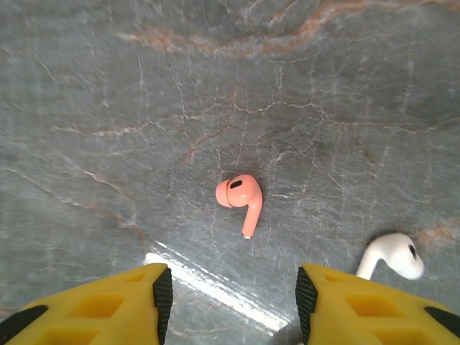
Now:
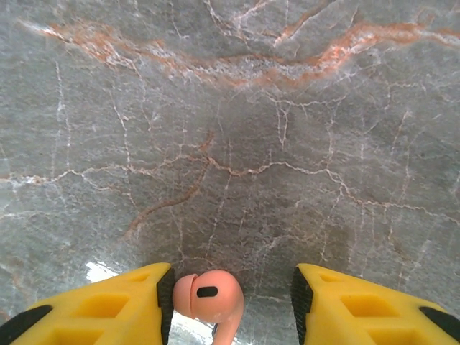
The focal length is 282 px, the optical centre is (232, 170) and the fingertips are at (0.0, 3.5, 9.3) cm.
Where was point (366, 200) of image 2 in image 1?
[341, 122]
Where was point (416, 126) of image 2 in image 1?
[371, 66]
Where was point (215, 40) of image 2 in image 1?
[232, 28]
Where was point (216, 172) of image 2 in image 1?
[238, 113]
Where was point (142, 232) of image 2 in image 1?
[195, 157]
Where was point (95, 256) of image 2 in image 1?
[167, 176]
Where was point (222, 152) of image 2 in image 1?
[241, 99]
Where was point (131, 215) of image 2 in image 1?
[187, 147]
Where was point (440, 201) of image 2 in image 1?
[394, 118]
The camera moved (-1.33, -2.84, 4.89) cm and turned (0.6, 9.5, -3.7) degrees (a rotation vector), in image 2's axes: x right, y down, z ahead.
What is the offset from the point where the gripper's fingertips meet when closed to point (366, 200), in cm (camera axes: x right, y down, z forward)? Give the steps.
In image 1: (341, 122)
Lens distortion: small
Corrected for the turn = (341, 122) rotated by (-0.6, -9.5, 3.7) degrees = (293, 133)
Parallax in x = 293 − 366 = -73 px
Pixels from centre = 293 − 232 = 61 px
Depth = (focal length × move right − pixels from centre × move ahead) ÷ parallax = (282 × (-1.33) − 61 × 4.89) ÷ (-73) = (-375.06 − 298.29) ÷ (-73) = -673.35 ÷ (-73) = 9.2 cm
Right of the camera = (x − centre x) × depth ÷ focal length = (366 − 232) × 9.2 ÷ 282 = 4.4 cm
Down from the camera = (y − centre y) × depth ÷ focal length = (200 − 170) × 9.2 ÷ 282 = 1.0 cm
Offset = (right, down, depth) − fingertips = (4.4, 1.0, 9.2) − (0.0, 3.5, 9.3) = (4.4, -2.5, -0.1) cm
Is that point where the fingertips would close? no
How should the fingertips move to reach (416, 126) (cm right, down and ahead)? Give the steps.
In image 1: (371, 66)
Lens distortion: small
Corrected for the turn = (371, 66) rotated by (-0.6, -9.5, 3.7) degrees = (322, 83)
Parallax in x = 322 − 416 = -94 px
Pixels from centre = 322 − 232 = 90 px
Depth = (focal length × move right − pixels from centre × move ahead) ÷ parallax = (282 × (-1.33) − 90 × 4.89) ÷ (-94) = (-375.06 − 440.1) ÷ (-94) = -815.16 ÷ (-94) = 8.7 cm
Right of the camera = (x − centre x) × depth ÷ focal length = (416 − 232) × 8.7 ÷ 282 = 5.7 cm
Down from the camera = (y − centre y) × depth ÷ focal length = (126 − 170) × 8.7 ÷ 282 = -1.4 cm
Offset = (right, down, depth) − fingertips = (5.7, -1.4, 8.7) − (0.0, 3.5, 9.3) = (5.7, -4.9, -0.6) cm
Is that point where the fingertips would close? no
